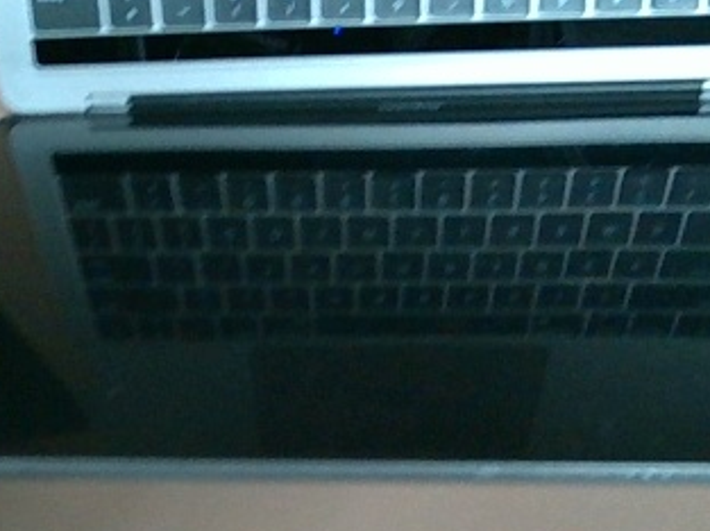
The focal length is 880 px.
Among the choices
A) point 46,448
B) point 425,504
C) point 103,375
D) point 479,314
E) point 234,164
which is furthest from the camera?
point 425,504

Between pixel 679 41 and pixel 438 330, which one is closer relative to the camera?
pixel 438 330

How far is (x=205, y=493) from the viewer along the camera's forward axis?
1.229 ft

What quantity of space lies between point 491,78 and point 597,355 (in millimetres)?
163

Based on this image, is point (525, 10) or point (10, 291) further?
point (525, 10)

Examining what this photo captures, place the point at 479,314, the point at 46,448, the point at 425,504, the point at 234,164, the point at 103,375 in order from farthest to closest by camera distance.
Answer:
the point at 425,504 > the point at 234,164 > the point at 479,314 > the point at 103,375 > the point at 46,448

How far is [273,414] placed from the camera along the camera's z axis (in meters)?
0.166

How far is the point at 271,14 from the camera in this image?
31.4 centimetres

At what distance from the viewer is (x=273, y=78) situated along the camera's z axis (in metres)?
0.321

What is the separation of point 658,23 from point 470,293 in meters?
0.162

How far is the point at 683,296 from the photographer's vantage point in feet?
0.673

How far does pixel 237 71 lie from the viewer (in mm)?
320

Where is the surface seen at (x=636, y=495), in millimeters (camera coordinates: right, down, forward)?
(117, 97, 378)

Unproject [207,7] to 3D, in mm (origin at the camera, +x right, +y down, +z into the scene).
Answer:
(-53, -91, 313)

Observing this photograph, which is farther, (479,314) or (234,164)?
(234,164)

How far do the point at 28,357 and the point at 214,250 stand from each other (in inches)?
2.42

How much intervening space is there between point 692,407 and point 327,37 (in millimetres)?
198

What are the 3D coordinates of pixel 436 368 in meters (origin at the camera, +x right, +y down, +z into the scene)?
(0.016, 0.021, 0.180)

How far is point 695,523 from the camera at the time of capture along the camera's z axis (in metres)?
0.382

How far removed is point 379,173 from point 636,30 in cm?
11.4

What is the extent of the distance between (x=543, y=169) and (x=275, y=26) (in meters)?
0.110

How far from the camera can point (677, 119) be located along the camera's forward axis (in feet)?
1.017

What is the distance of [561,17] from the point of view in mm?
317
